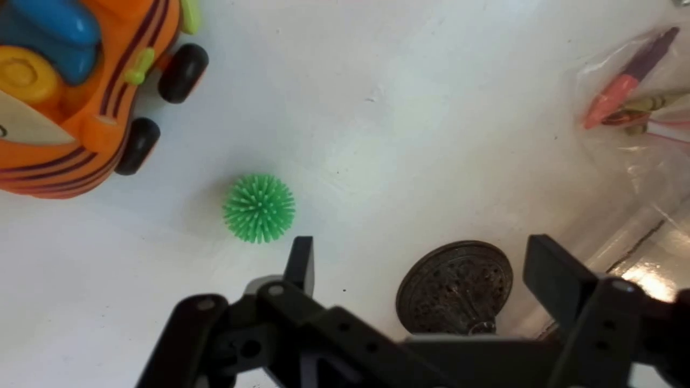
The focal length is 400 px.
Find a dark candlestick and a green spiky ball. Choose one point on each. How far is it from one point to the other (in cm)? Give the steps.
Dark candlestick: at (456, 285), depth: about 28.6 cm
Green spiky ball: at (260, 208), depth: about 19.8 cm
Difference in the image plane: about 13.5 cm
Depth difference = 28.6 - 19.8 = 8.8 cm
Straight-line distance = sqrt(difference in the image plane^2 + depth difference^2) = sqrt(13.5^2 + 8.8^2) = 16.1 cm
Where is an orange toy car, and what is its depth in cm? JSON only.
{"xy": [91, 156], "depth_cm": 14.5}
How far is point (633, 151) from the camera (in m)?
0.272
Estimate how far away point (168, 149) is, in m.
0.206
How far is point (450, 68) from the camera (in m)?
0.220
